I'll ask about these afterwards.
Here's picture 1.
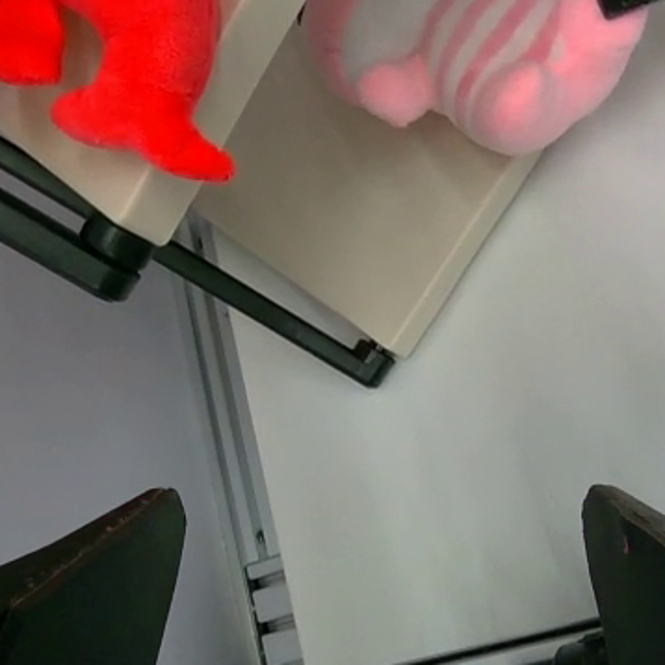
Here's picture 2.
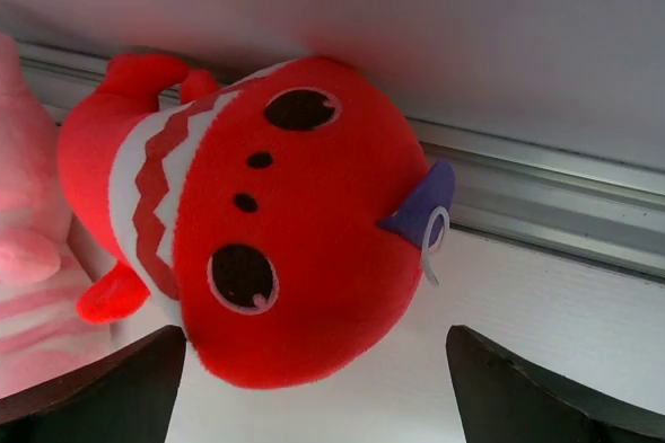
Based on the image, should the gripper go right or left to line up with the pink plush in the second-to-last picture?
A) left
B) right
B
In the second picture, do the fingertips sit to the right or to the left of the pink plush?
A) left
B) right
B
